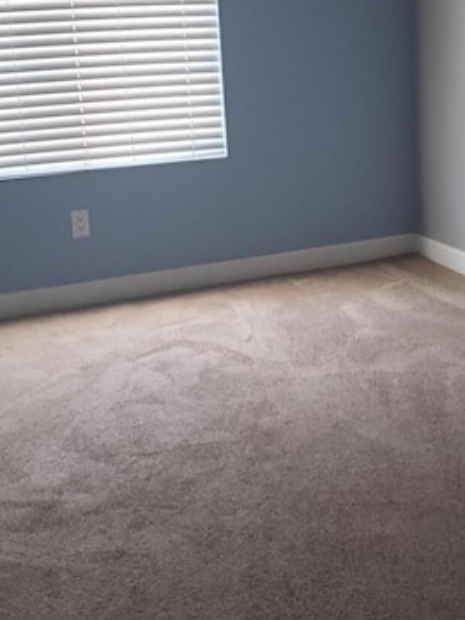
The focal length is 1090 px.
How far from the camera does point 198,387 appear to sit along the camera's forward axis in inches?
152

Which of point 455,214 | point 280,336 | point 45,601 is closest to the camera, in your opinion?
point 45,601

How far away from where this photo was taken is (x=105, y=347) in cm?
435

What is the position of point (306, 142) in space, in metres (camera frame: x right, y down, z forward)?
(0.35, -0.79, 5.09)

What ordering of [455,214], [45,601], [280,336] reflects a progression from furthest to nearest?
[455,214], [280,336], [45,601]

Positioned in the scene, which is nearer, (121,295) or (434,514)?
(434,514)

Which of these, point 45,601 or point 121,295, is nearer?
point 45,601

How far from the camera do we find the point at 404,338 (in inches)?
165

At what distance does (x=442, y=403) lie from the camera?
355 centimetres

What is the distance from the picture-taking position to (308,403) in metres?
3.64

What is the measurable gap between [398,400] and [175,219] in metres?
1.73

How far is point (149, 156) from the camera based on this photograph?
4899 mm

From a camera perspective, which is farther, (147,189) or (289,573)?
(147,189)

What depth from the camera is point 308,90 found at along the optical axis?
16.5 feet

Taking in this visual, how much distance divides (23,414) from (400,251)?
2.36m

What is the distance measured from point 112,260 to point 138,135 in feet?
1.87

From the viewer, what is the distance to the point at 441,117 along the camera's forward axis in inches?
200

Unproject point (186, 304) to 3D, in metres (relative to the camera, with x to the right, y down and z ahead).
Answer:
(-0.20, -0.02, 4.81)

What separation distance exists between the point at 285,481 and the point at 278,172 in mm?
2279

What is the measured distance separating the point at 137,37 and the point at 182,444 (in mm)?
2102

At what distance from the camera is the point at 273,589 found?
8.36 ft

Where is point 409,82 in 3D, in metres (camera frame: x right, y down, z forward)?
(0.86, -1.11, 5.21)

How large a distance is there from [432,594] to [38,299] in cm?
278
